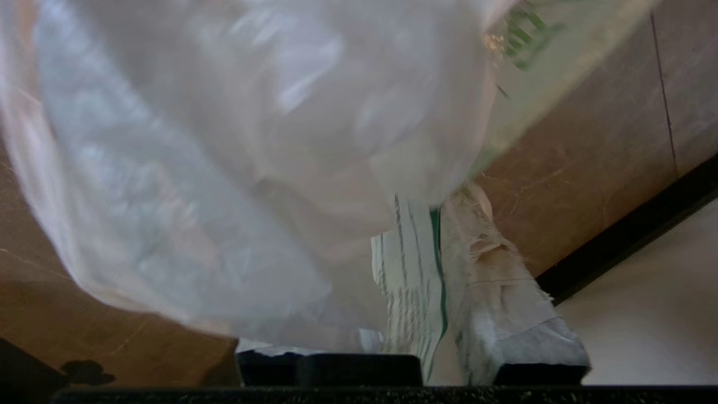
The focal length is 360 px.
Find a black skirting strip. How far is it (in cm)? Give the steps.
Location: (691, 191)
Opposite edges: (626, 216), (645, 244)
Size in pixels = sqrt((645 - 626)^2 + (244 - 216)^2) = 34 px
True size ≈ 4.5 cm
Depth = focal length * true size / size in pixels = 360 * 4.5 / 34 = 47.6 cm
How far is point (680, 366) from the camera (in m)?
0.361
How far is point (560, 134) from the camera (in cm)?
42.0
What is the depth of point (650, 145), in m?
0.465
